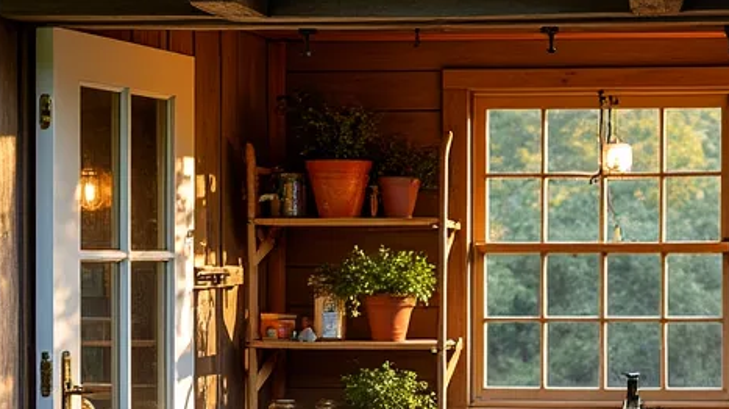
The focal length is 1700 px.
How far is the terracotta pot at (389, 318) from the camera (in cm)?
695.3
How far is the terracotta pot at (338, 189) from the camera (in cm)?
695.3
